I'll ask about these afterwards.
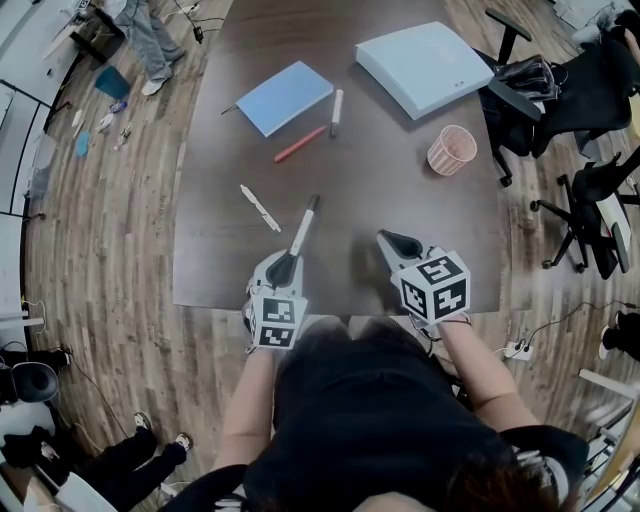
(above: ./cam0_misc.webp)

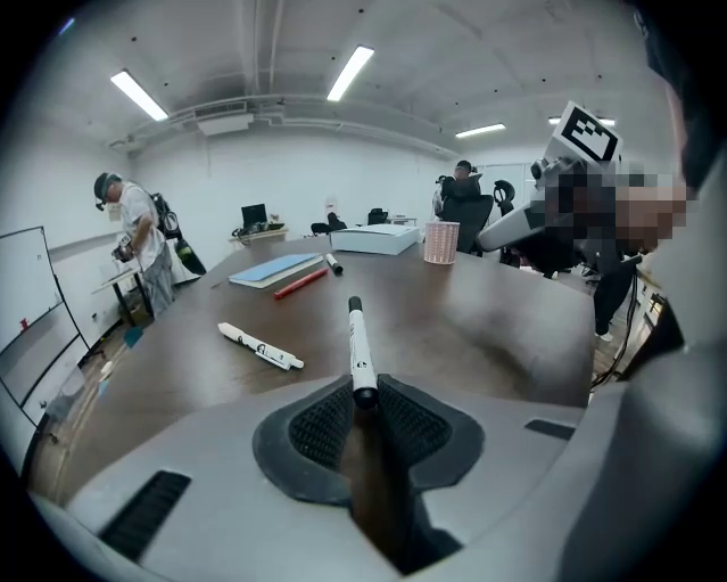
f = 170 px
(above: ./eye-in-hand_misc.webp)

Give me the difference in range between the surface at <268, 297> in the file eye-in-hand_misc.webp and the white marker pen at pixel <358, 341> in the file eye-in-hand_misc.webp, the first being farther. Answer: 0.138 m
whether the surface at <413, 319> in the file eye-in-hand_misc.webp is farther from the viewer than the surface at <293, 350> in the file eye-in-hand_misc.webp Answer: yes
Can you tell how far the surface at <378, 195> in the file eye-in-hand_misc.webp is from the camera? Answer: 3.982 m
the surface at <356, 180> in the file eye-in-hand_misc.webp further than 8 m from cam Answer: no
